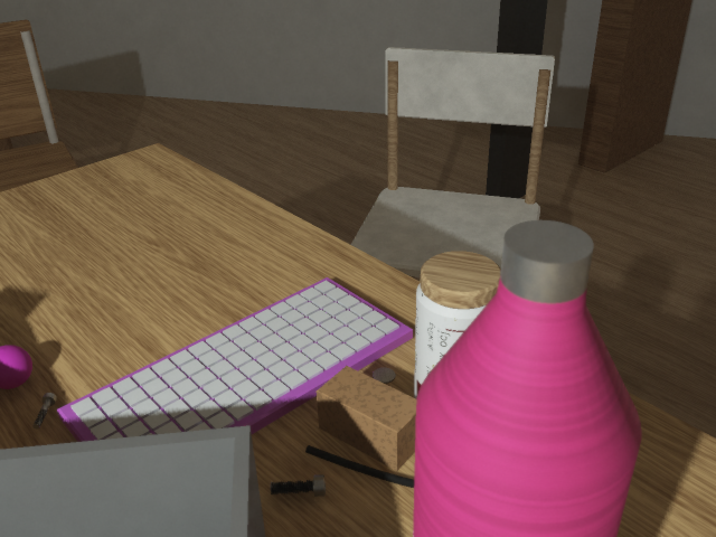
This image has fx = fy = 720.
1. Depth to the spot at column 506, row 440, please. I need it in inches.
10.0
2. What's the camera's distance to the box near column 368, row 416 (inches)?
22.0
3. is the bolt near column 301, row 487 further away than 40 in from cam
Answer yes or no.
no
4. What's the camera depth reading for the keyboard near column 243, row 369 (inches)?
25.6
